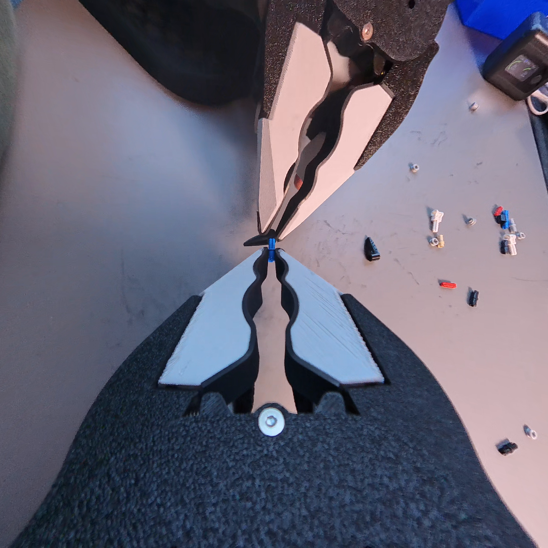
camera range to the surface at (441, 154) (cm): 26.4
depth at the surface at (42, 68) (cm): 16.7
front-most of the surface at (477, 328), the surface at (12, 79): surface at (12, 79)
